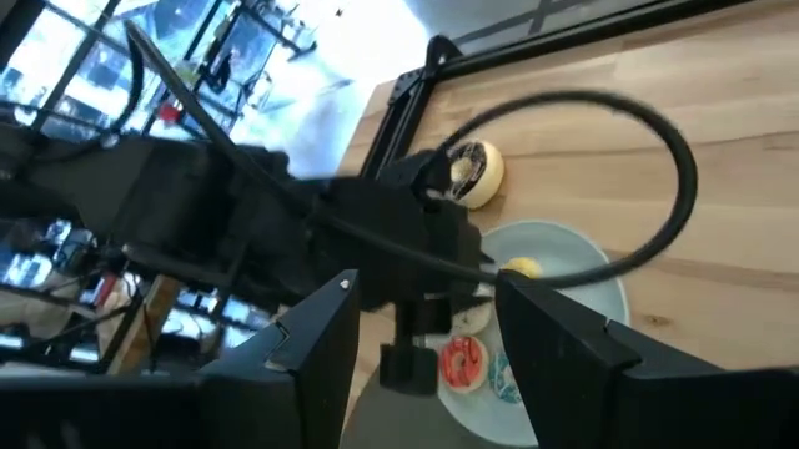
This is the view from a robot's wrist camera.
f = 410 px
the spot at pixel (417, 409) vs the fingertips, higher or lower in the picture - lower
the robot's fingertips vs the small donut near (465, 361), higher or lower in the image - higher
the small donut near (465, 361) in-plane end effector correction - right: 4.8 centimeters, then down: 18.4 centimeters
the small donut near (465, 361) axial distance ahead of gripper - 19.6 centimeters
